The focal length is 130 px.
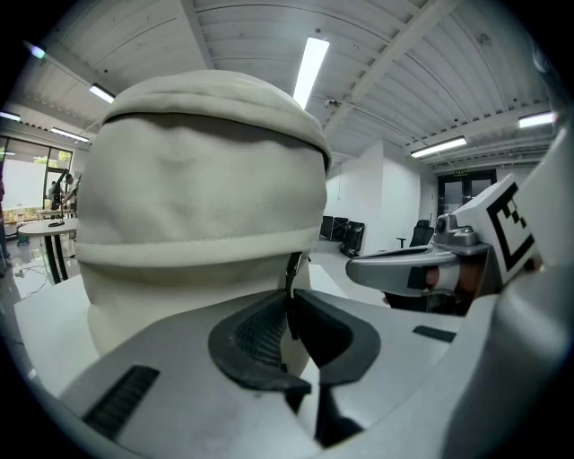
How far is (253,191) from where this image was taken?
0.101 meters

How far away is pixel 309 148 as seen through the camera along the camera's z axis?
119 millimetres

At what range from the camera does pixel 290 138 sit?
113mm

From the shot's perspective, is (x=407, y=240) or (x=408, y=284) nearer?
(x=408, y=284)

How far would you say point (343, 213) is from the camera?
4.057 m

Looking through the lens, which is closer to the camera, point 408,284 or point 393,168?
point 408,284

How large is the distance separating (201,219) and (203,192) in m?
0.020

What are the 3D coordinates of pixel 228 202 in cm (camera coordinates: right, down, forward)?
(-4.4, -1.7, 9.4)

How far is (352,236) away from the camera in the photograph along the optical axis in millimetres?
3355

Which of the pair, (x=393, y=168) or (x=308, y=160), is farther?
(x=393, y=168)

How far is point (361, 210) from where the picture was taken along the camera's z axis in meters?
3.239

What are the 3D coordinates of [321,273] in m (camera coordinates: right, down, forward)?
(0.127, 0.181, 0.486)

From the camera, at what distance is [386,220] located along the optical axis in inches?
103.97

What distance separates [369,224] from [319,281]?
3132 millimetres

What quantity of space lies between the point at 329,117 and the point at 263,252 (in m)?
3.193

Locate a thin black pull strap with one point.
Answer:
(293,268)

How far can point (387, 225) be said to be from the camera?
265.3 cm

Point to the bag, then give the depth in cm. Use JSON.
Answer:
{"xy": [207, 207], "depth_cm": 8.9}

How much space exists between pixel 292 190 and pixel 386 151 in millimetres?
3730
